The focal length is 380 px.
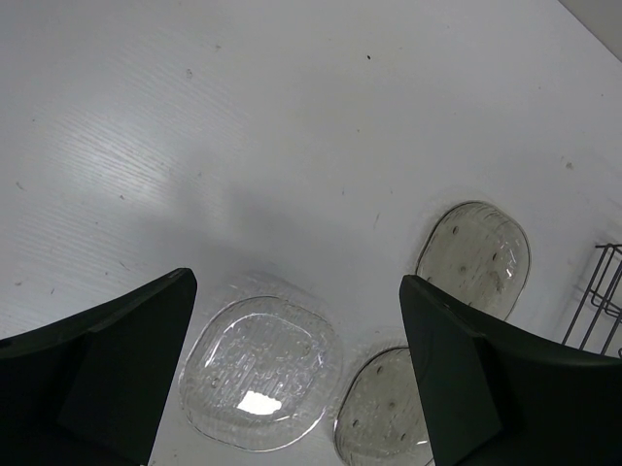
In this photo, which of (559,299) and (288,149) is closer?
(288,149)

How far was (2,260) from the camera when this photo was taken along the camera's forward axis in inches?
11.35

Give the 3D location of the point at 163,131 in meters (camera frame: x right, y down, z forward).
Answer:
(-0.121, -0.086, 0.313)

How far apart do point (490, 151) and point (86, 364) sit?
1.416 ft

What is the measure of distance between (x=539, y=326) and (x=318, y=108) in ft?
1.24

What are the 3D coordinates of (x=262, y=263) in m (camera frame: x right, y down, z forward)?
(-0.044, 0.025, 0.351)

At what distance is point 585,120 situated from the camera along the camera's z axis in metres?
0.45

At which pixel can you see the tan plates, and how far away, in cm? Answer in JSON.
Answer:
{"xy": [384, 422], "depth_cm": 41.3}

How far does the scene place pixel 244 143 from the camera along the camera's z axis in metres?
0.33

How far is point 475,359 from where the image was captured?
8.2 cm

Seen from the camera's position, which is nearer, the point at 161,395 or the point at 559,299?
the point at 161,395

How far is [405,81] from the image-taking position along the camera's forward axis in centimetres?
37.5

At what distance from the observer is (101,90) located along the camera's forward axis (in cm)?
29.5

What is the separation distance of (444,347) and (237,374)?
293 millimetres

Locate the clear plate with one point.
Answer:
[260, 373]

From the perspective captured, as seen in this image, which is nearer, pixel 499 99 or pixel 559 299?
pixel 499 99

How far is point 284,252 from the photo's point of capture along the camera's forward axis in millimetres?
356

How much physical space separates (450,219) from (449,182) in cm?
4.0

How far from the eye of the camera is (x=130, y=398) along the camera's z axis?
100mm
